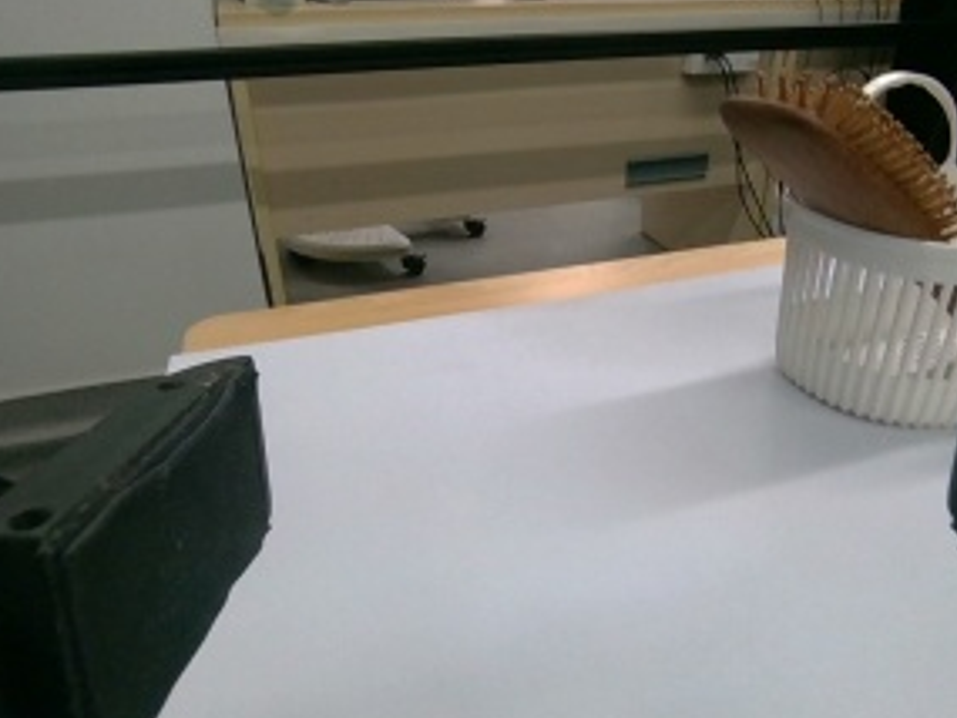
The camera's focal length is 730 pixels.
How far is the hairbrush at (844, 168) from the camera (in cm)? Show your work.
True span ≈ 5.0 cm
Edge pixels: (809, 206), (892, 118)
Apparent span = √((892 - 809)² + (206 - 118)²) = 121 px
Distance from the camera = focal length · true span / apparent span = 730 · 5.0 / 121 = 30.2 cm
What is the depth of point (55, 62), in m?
0.94
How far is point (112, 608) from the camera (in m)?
0.06
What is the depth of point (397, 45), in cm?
107.9
